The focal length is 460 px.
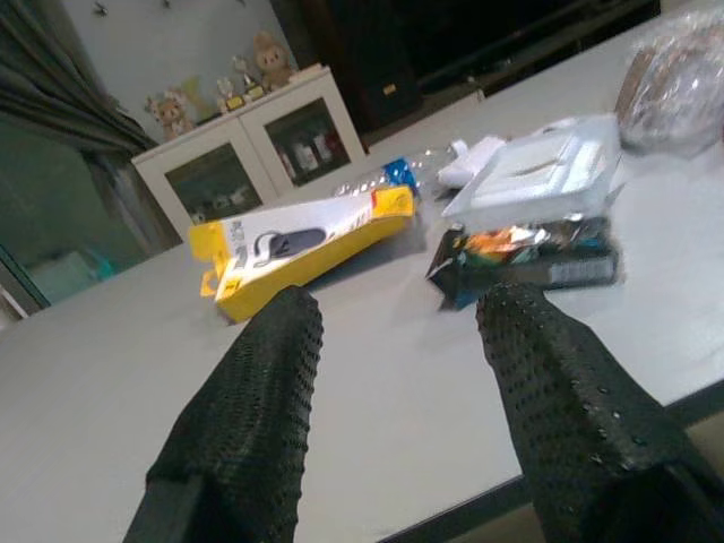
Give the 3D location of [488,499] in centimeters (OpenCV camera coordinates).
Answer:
(4.6, 8.7, 17.6)

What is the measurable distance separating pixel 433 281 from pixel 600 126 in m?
0.217

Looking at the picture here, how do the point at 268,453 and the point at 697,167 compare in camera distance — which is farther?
the point at 697,167

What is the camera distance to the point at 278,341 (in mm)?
77

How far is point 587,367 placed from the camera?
0.220ft

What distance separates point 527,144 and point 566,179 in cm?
10.1

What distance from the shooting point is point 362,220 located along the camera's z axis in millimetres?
426

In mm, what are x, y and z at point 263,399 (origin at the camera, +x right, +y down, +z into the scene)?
(-15, 18, 65)

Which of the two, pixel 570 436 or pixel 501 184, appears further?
pixel 501 184

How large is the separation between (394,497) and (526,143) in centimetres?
33.1

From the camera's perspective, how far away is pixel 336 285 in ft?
1.238

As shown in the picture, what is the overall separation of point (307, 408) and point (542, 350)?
41mm

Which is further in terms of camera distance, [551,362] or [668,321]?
[668,321]

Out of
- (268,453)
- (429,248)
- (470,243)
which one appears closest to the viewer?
(268,453)

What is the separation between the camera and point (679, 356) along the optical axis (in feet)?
0.631

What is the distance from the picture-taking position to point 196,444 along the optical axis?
59 millimetres

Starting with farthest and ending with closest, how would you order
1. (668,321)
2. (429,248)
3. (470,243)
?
(429,248) → (470,243) → (668,321)

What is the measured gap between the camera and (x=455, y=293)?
280mm

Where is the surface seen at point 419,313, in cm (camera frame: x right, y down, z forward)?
(3.3, 2.7, 29.6)

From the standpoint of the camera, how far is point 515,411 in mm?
85

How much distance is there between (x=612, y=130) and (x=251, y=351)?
39.0 centimetres

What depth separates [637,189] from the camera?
32.3 cm
